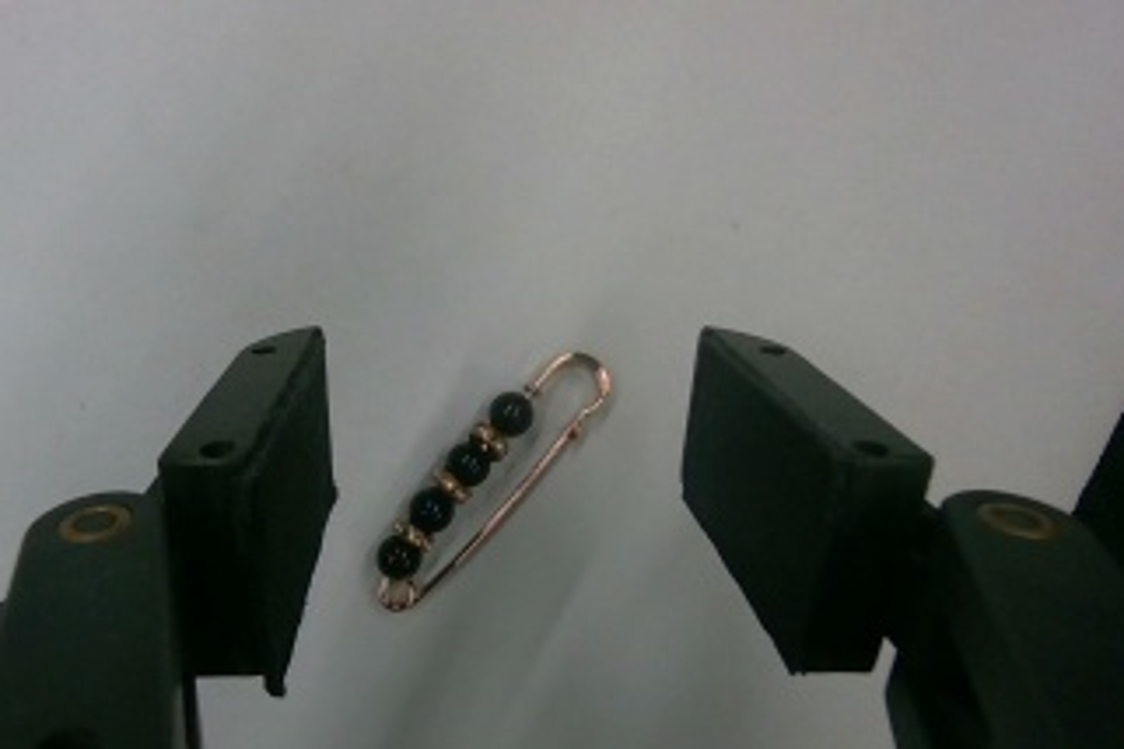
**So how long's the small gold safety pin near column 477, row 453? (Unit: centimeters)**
Approx. 5.7 centimeters

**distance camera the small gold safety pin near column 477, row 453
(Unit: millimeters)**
Approx. 129 millimeters

